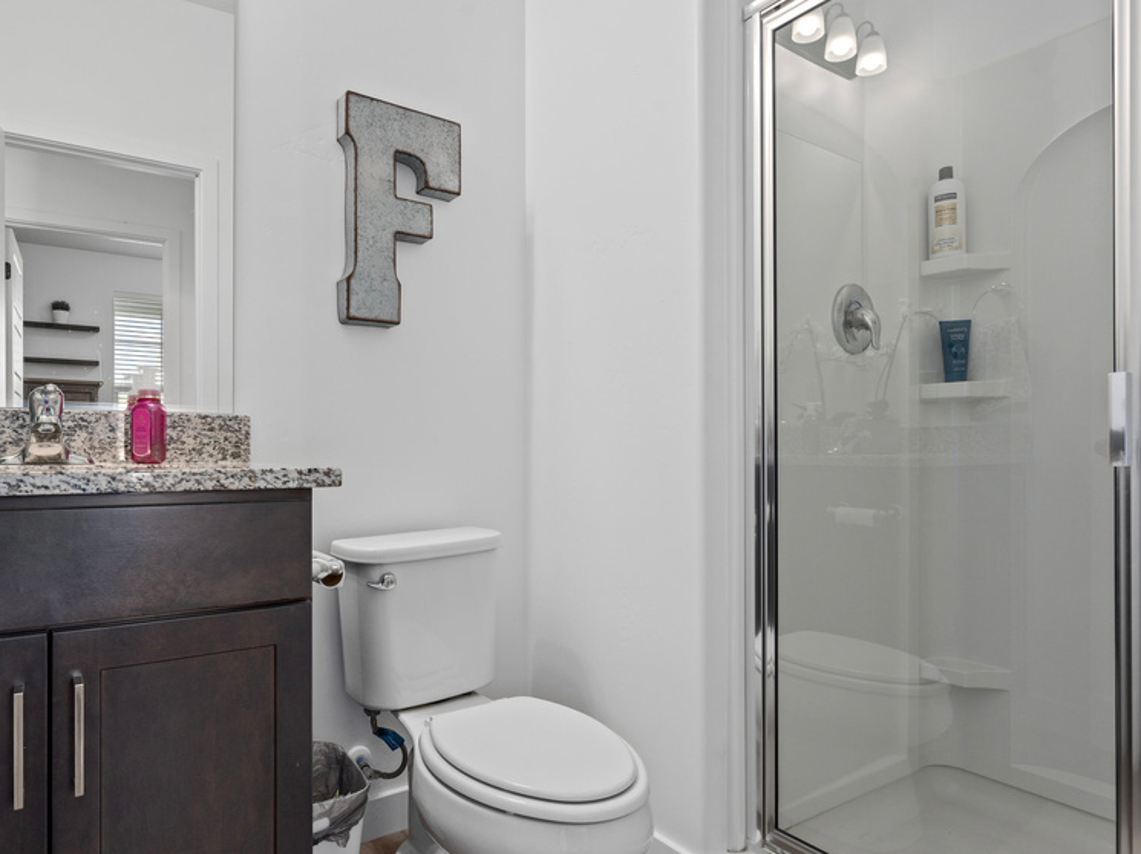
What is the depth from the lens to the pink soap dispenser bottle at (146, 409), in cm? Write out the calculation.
Opposite edges: (147, 366), (146, 464)
Real size parallel to the image plane: about 19.1 cm
Apparent size = sqrt((147 - 146)^2 + (464 - 366)^2) = 98 px
Focal length: about 760 px
Distance = focal length * real size / apparent size = 760 * 19.1 / 98 = 148.1 cm
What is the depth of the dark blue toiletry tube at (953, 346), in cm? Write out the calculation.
Opposite edges: (955, 319), (957, 382)
Real size parallel to the image plane: about 11.8 cm
Apparent size = sqrt((957 - 955)^2 + (382 - 319)^2) = 63 px
Distance = focal length * real size / apparent size = 760 * 11.8 / 63 = 142.3 cm
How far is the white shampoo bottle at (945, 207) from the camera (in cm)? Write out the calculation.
Opposite edges: (947, 166), (946, 255)
Real size parallel to the image plane: about 16.9 cm
Apparent size = sqrt((947 - 946)^2 + (255 - 166)^2) = 89 px
Distance = focal length * real size / apparent size = 760 * 16.9 / 89 = 144.3 cm
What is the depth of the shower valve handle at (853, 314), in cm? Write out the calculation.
Opposite edges: (856, 283), (856, 355)
Real size parallel to the image plane: about 14.7 cm
Apparent size = 355 - 283 = 72 px
Distance = focal length * real size / apparent size = 760 * 14.7 / 72 = 155.2 cm
